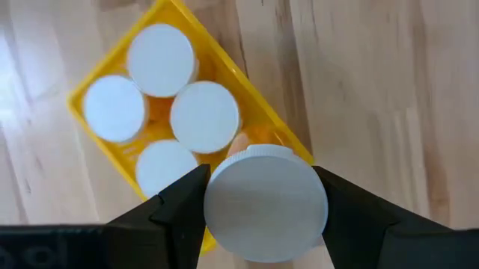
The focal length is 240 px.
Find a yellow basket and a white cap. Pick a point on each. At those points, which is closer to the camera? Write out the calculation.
Yellow basket: pixel (168, 11), depth ≈ 15.9 cm
White cap: pixel (266, 201), depth ≈ 8.2 cm
Comparison: 8.2 < 15.9
Closer to the camera: white cap
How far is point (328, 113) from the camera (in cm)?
20.1
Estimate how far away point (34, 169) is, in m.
0.25
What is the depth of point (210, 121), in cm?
14.6
